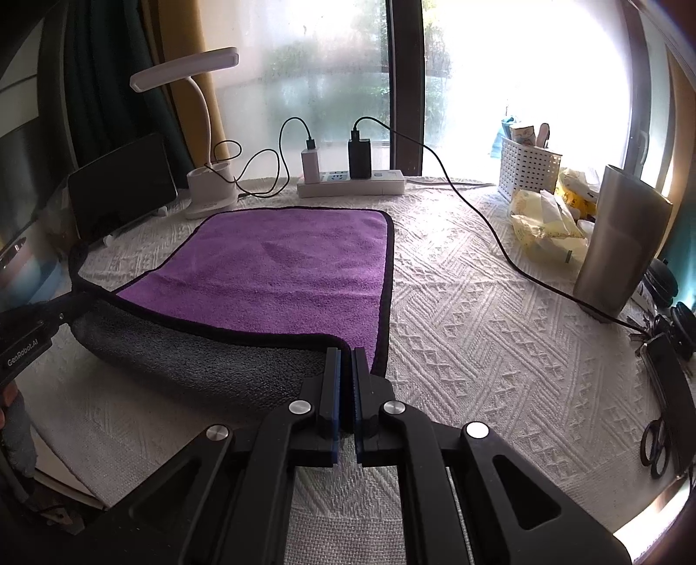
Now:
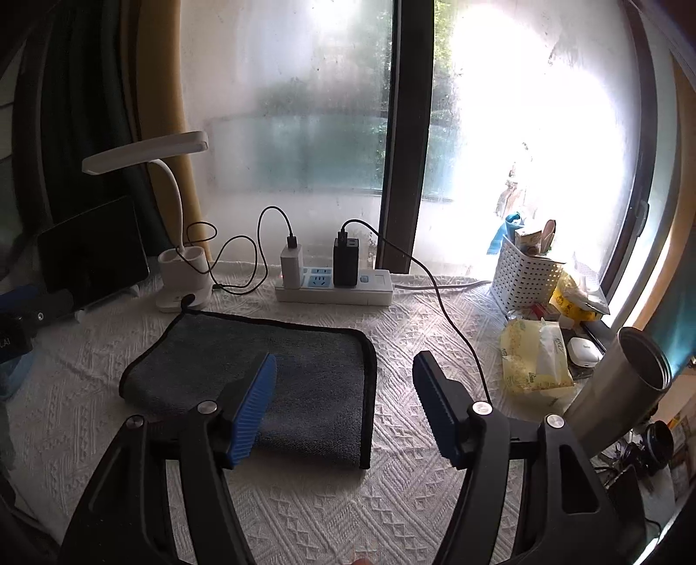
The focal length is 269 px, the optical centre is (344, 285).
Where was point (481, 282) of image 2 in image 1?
[487, 184]
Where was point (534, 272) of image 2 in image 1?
[533, 161]
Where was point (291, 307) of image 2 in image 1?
[312, 199]
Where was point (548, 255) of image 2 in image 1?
[544, 149]
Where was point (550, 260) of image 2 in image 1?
[546, 151]
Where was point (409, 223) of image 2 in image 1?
[416, 137]
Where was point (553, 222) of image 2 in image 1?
[546, 125]
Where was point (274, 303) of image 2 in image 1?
[297, 199]
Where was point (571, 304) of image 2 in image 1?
[576, 197]
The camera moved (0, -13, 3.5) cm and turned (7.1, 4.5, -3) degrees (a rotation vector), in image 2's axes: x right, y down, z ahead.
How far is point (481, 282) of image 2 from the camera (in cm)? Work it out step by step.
Match in image 1: (487, 184)
Lens distortion: too large to triangulate
Depth by eye ≈ 48.9 cm
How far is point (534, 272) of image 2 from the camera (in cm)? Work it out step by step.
Match in image 1: (533, 161)
Lens distortion: too large to triangulate
Depth by eye ≈ 35.1 cm
